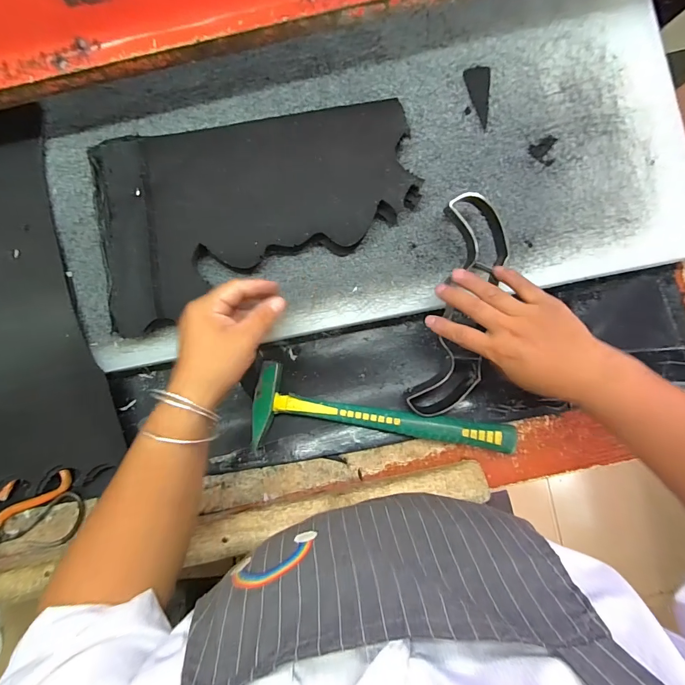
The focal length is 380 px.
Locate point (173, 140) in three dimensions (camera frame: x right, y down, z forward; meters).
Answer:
(-0.190, -0.228, 0.427)

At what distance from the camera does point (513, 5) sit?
43.9 cm

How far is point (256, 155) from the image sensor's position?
0.430 m

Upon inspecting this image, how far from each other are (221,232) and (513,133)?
1.169 ft

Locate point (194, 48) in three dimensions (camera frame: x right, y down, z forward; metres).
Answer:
(-0.146, -0.289, 0.372)

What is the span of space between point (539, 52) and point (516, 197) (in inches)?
6.81

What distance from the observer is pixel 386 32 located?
1.469 feet

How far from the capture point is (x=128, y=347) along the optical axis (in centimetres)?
44.8

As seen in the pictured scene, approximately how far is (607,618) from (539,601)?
34 millimetres

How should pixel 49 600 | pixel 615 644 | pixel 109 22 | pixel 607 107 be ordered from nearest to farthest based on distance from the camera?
pixel 615 644
pixel 49 600
pixel 109 22
pixel 607 107

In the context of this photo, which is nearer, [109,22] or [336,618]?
[336,618]

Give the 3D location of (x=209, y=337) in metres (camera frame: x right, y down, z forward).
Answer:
(-0.114, -0.004, 0.324)

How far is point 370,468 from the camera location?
0.452 metres

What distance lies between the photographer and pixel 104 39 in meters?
0.366

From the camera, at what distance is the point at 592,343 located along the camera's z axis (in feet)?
1.099

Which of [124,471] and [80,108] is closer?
[124,471]

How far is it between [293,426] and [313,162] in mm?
308

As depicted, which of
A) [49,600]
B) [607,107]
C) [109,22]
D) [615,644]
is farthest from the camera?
[607,107]

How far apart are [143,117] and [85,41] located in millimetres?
96

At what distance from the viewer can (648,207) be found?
1.392 ft

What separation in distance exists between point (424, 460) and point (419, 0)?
0.480m

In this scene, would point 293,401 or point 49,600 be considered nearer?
point 49,600

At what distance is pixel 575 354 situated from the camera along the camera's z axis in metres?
0.332
